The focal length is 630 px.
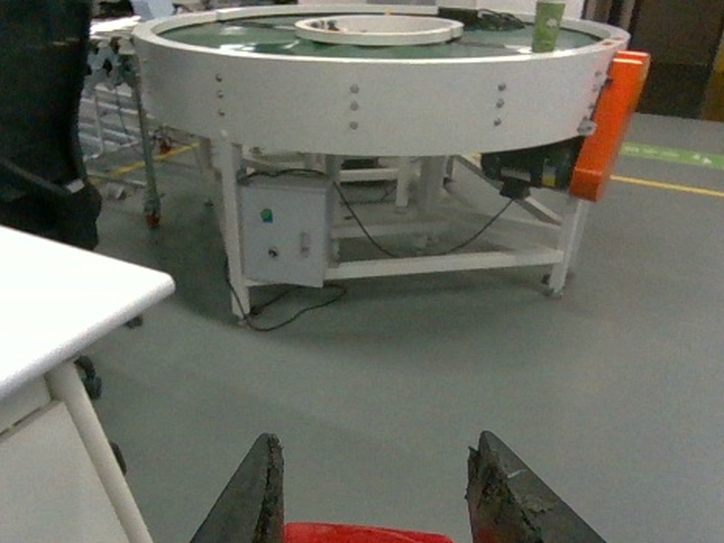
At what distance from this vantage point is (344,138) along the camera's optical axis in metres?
1.649

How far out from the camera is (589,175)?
191.1 centimetres

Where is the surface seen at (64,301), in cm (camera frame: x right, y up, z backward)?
(-31.8, -3.2, -64.8)

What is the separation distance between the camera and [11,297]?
0.655 meters

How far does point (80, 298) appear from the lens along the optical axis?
0.656m

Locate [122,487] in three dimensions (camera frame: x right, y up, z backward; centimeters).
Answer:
(-32.6, -29.4, -81.2)

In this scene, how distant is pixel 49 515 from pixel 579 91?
167.9cm

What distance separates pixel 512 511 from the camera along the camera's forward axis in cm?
7.7

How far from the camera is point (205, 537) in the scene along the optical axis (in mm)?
70

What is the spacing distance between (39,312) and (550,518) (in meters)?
0.658

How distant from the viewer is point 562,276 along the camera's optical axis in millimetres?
2255

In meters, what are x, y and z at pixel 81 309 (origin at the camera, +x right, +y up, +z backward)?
(-0.294, -0.040, -0.637)

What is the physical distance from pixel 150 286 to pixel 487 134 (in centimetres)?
122.2

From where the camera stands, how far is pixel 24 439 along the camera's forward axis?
2.295 feet

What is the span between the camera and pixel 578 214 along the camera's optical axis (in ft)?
7.099

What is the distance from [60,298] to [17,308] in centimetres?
4.3
